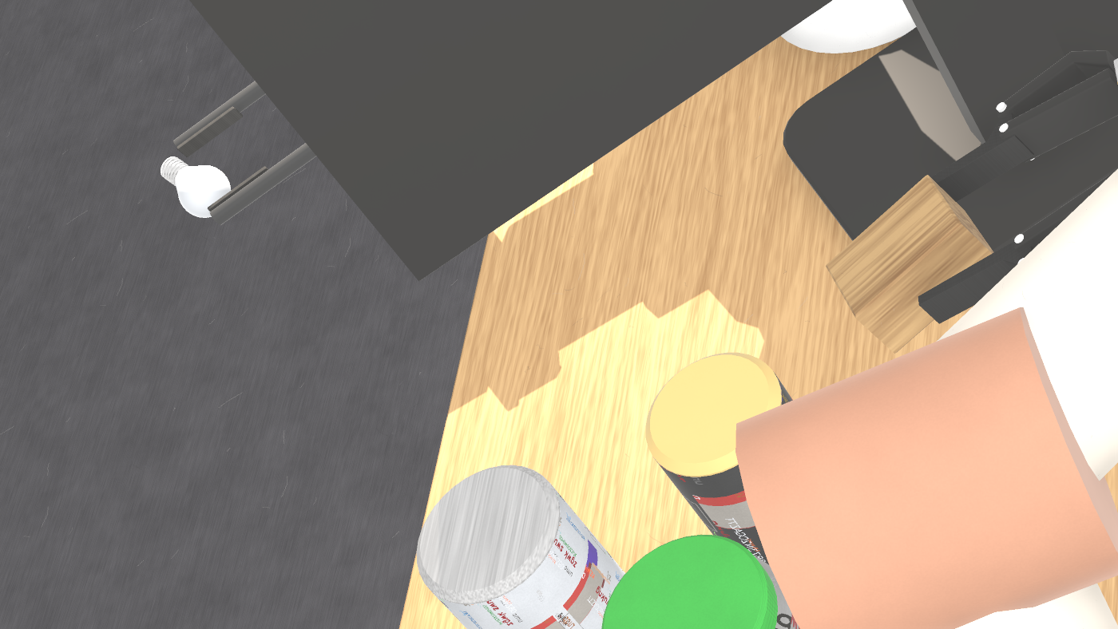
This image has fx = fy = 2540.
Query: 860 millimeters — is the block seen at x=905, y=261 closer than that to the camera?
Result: no
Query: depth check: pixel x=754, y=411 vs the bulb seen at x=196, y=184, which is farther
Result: the bulb seen at x=196, y=184
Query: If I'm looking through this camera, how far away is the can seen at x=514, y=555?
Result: 1149 millimeters
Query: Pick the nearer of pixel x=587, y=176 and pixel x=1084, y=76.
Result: pixel x=1084, y=76
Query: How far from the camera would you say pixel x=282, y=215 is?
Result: 2968 millimeters
